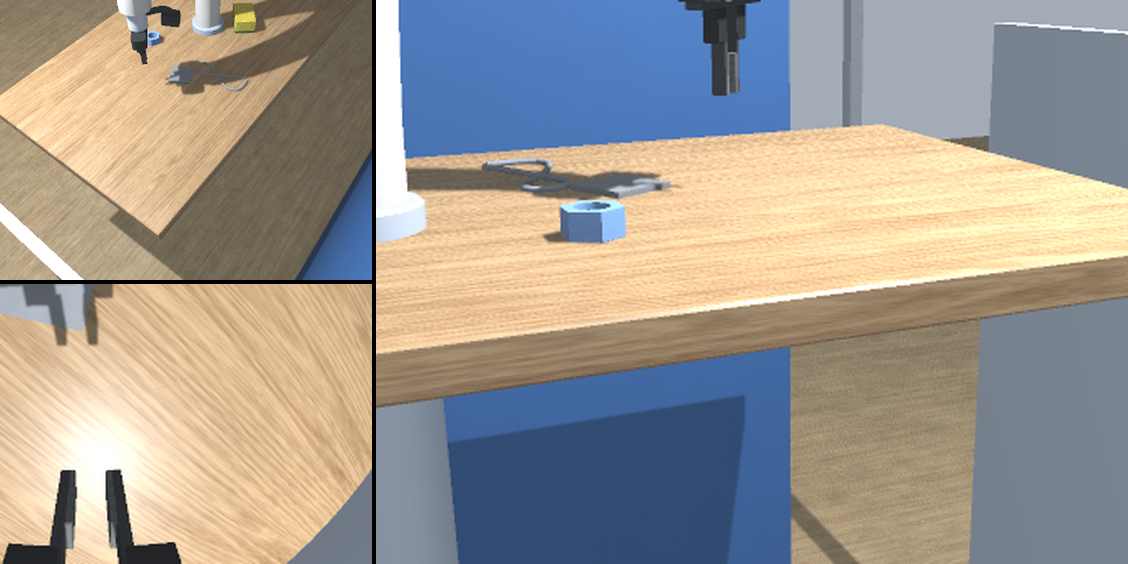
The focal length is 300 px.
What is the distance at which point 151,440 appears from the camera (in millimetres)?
200

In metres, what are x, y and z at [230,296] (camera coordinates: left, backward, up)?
(-0.032, -0.181, 0.079)

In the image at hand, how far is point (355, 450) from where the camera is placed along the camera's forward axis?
0.287 m

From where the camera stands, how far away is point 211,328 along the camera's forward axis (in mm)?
185

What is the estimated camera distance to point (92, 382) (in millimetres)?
172

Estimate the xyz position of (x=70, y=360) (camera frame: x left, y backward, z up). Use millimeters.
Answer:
(66, -163, 37)

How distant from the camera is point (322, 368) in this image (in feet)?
0.754

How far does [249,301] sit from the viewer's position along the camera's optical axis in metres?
0.187

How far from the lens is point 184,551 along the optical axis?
255 millimetres

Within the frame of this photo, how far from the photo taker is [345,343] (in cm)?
23.1

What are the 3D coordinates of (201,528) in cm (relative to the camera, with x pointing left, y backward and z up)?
(-1.7, -24.8, -8.7)

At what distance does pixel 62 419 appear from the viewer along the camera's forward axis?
17.5 cm
